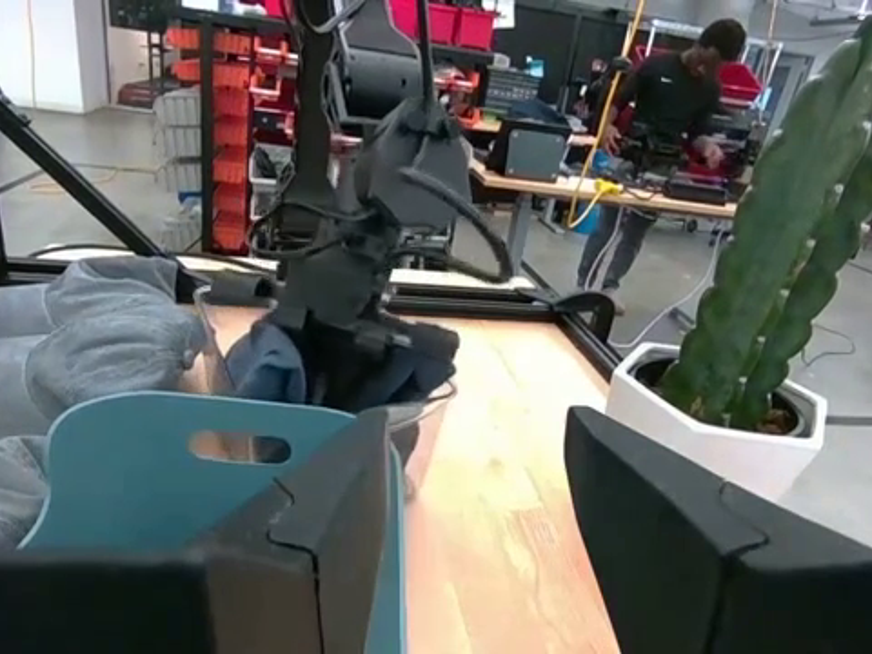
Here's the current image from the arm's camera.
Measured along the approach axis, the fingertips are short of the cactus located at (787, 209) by 25 cm.
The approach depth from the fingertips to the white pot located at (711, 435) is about 21 cm.
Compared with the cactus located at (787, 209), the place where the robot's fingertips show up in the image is lower.
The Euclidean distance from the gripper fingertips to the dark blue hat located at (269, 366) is 30 cm.
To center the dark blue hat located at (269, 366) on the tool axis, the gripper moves 11 cm left and 10 cm down.
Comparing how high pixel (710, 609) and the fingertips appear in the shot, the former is lower.
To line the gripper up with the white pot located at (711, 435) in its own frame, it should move 17 cm right and 13 cm down.
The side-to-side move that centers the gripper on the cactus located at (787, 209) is 21 cm right.
